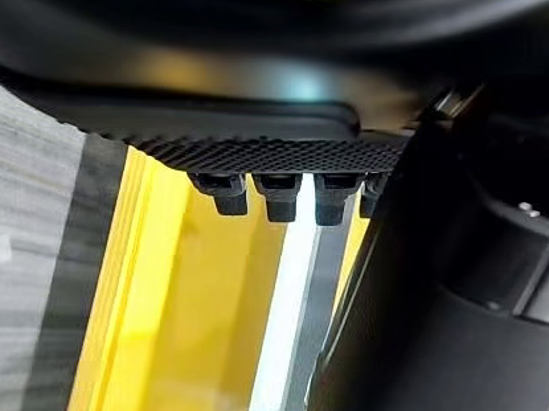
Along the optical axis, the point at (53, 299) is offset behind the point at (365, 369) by 68.6 centimeters.
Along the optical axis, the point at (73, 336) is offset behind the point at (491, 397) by 73.1 centimeters.
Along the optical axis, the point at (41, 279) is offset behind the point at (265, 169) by 62.1 centimeters.
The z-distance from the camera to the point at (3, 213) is 67.6 centimeters.
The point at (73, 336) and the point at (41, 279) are 13.6 centimeters apart.
